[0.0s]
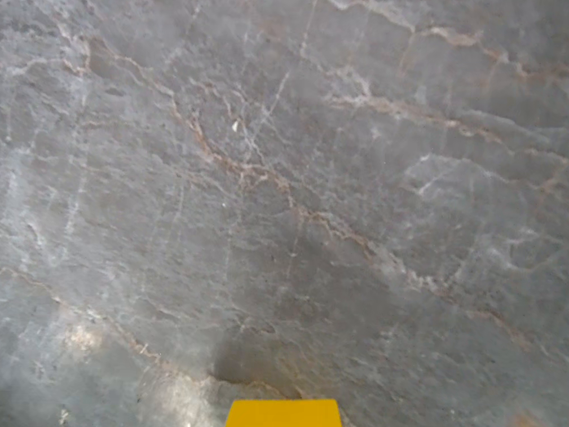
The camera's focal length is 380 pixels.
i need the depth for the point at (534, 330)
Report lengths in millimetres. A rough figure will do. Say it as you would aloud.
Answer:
one hundred ten millimetres
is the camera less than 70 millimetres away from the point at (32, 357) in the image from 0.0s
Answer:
no
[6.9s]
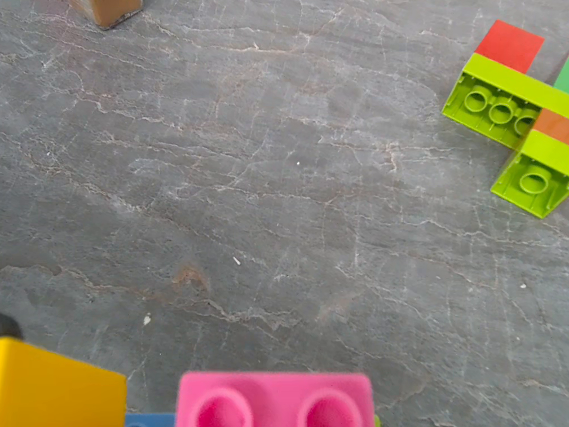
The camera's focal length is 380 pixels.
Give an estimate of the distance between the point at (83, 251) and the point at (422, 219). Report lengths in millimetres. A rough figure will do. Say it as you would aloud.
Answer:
one hundred eighty-eight millimetres
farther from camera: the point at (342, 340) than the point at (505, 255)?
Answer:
no
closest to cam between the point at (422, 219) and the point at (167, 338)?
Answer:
the point at (167, 338)
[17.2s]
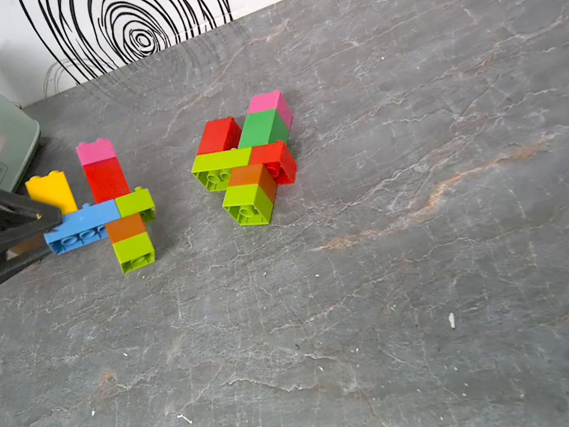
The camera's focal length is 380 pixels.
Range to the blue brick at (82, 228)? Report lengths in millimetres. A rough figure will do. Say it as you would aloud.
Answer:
three hundred twenty-eight millimetres
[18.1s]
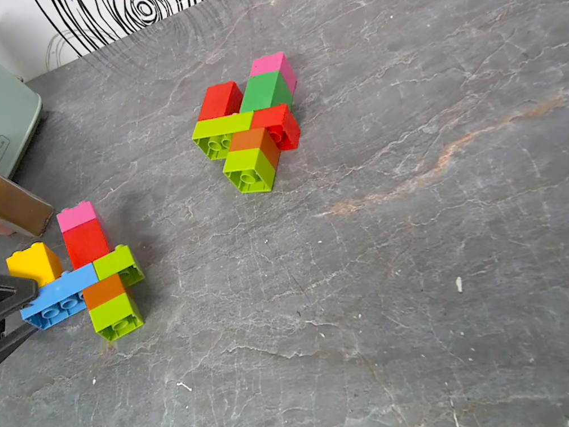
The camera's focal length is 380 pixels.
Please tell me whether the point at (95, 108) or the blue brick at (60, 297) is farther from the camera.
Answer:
the point at (95, 108)
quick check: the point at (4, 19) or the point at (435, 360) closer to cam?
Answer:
the point at (435, 360)
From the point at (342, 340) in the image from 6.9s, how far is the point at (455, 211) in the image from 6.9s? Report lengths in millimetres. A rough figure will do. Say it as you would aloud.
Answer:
one hundred one millimetres
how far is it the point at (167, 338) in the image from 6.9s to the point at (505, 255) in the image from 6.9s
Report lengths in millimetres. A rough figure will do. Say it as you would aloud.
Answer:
one hundred eighty-three millimetres
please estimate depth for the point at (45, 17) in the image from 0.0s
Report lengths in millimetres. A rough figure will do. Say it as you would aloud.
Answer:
one hundred eighteen millimetres
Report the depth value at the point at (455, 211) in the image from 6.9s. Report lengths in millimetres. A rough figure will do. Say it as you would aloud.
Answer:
two hundred twenty-three millimetres
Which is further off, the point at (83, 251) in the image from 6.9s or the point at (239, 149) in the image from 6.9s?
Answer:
the point at (239, 149) in the image from 6.9s
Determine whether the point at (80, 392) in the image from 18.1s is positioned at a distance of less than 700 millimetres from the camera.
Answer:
yes
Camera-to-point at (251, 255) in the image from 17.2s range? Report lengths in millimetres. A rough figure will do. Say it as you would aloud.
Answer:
three hundred twenty-eight millimetres
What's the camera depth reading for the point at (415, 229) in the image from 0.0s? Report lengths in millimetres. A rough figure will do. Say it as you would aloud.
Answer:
one hundred twelve millimetres
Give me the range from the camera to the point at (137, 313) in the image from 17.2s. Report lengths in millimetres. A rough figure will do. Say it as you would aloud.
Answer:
three hundred fifty-one millimetres
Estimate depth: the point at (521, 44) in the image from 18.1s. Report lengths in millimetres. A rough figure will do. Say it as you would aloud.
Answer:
two hundred ninety-one millimetres
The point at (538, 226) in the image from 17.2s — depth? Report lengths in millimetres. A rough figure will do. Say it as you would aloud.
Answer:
two hundred forty-seven millimetres
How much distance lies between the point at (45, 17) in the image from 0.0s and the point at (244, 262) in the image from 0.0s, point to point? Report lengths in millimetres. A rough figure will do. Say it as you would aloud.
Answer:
ninety-one millimetres
